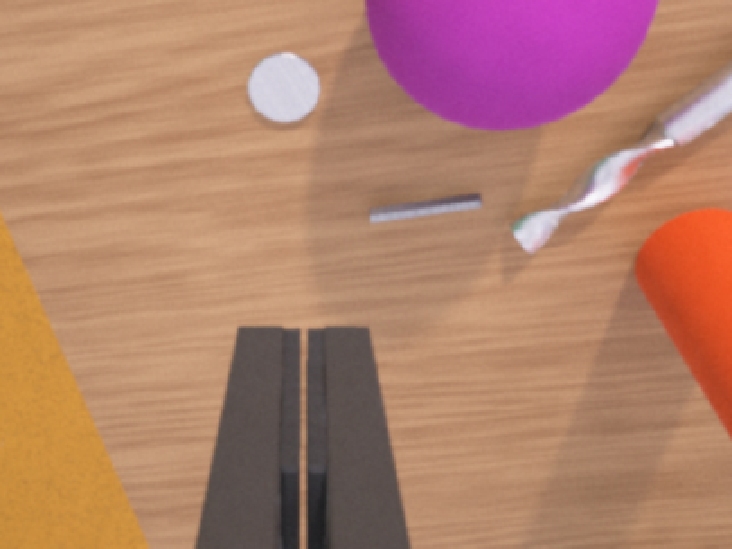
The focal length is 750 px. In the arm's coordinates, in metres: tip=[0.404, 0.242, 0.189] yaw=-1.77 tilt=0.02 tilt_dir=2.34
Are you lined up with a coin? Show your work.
Coin: pixel (285, 87)
Going straight down, the gripper lands at: (308, 72)
Offset right in the image ≈ -0.006 m
Offset up in the image ≈ -0.003 m
Image right, in the arm's axes = (cos(yaw), sin(yaw)) = (cos(-1.77), sin(-1.77)) = (-0.198, -0.980)
Image up, in the arm's axes = (-sin(yaw), cos(yaw)) = (0.980, -0.198)
Move = offset right * image right + offset up * image up = -0.006 * (-0.198, -0.980) + (-0.003) * (0.980, -0.198) = (-0.002, 0.006) m
Goal = tip + move = (0.404, 0.242) + (-0.002, 0.006) = (0.402, 0.248) m
Distance to move = sqrt((-0.002)^2 + 0.006^2) = 0.006 m
Lined up (within 0.02 m)? 0.006 < 0.02, so yes
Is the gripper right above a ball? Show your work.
Ball: pixel (511, 4)
Going straight down, the gripper lands at: (308, 72)
Offset right in the image ≈ 0.034 m
Offset up in the image ≈ 0.033 m
Image right, in the arm's axes = (cos(yaw), sin(yaw)) = (cos(-1.77), sin(-1.77)) = (-0.198, -0.980)
Image up, in the arm's axes = (-sin(yaw), cos(yaw)) = (0.980, -0.198)
Move = offset right * image right + offset up * image up = 0.034 * (-0.198, -0.980) + 0.033 * (0.980, -0.198) = (0.026, -0.040) m
Goal = tip + move = (0.404, 0.242) + (0.026, -0.040) = (0.430, 0.202) m
Distance to move = sqrt(0.026^2 + (-0.040)^2) = 0.048 m
Lined up (within 0.02 m)? 0.048 >= 0.02, so no
